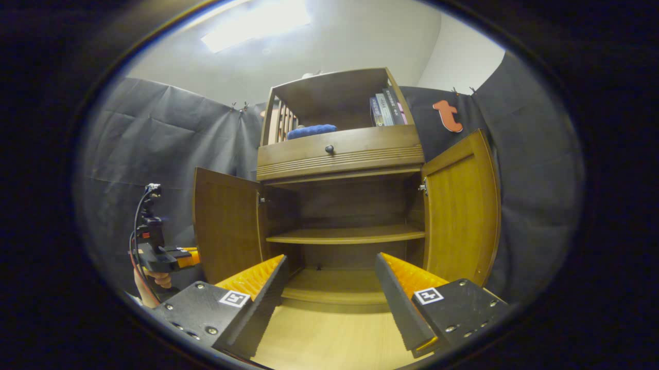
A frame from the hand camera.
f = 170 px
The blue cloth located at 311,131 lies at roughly 51.4 cm from the camera.
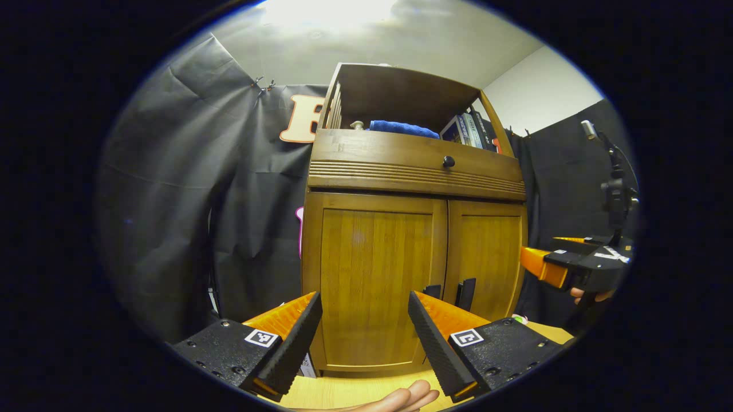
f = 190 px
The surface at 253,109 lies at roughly 62.6 cm from the camera.
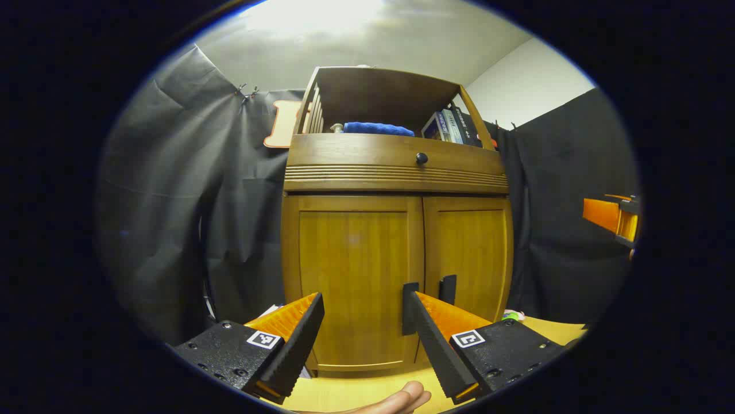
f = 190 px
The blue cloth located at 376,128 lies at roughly 39.9 cm from the camera.
